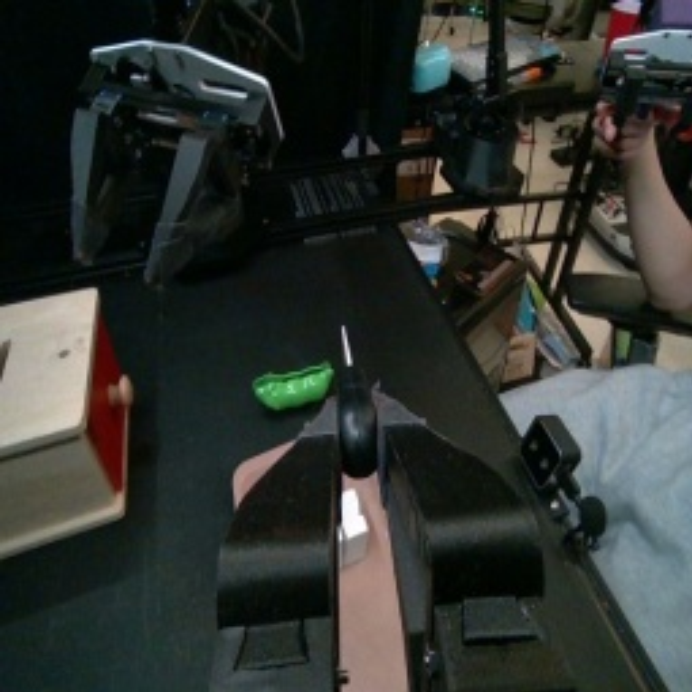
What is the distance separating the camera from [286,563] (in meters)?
0.07

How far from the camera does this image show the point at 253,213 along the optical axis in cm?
69.5

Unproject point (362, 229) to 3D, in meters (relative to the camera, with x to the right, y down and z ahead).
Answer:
(0.027, -0.145, 0.706)

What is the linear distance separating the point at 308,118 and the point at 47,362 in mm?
585

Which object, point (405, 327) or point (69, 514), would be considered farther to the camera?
point (405, 327)

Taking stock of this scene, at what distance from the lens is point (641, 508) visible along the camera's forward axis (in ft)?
1.72

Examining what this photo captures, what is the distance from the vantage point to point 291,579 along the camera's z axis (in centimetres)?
7.0

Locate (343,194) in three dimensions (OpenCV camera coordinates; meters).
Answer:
(-0.005, -0.210, 0.787)

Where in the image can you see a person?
[660, 204]

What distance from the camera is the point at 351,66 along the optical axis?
78.5 cm

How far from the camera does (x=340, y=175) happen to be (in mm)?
827

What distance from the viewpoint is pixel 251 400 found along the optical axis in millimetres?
489

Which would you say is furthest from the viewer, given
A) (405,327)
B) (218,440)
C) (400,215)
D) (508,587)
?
(400,215)

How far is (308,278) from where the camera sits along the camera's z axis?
62.5 centimetres

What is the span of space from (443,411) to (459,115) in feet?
1.63

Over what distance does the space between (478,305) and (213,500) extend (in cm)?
67.2

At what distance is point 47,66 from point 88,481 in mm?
539
